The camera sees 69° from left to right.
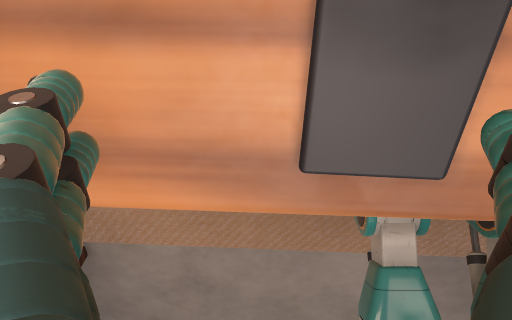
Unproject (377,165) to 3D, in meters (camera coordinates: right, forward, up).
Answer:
(0.064, 0.197, -0.003)

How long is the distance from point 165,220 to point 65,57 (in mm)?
1087

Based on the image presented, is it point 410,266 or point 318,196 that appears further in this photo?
point 410,266

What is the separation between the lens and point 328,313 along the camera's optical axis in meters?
1.470

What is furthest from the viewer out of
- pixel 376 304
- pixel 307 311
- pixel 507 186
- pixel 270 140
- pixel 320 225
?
pixel 307 311

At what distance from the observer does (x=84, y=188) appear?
0.119 meters

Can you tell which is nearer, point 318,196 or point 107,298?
point 318,196

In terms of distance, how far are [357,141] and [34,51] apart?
16.5 cm

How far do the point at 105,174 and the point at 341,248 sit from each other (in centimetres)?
113.3

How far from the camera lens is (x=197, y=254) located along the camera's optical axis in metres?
1.318

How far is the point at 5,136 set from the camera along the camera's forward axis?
0.082 metres

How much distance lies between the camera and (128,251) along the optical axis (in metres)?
1.328

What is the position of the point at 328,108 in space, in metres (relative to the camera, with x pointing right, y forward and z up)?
(0.035, 0.180, 0.025)

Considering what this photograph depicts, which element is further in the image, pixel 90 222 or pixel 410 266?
pixel 90 222

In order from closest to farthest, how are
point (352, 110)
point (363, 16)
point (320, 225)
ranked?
point (363, 16) → point (352, 110) → point (320, 225)

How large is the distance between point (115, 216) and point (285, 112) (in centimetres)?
115.4

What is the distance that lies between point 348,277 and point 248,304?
0.410 metres

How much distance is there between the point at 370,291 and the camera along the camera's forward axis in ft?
1.900

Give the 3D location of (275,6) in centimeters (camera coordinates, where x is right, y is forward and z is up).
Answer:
(0.9, 16.3, 6.7)

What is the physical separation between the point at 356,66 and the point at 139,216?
1154 mm

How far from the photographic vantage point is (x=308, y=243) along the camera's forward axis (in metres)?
1.244

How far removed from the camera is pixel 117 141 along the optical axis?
8.13 inches

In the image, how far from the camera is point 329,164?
0.198 m
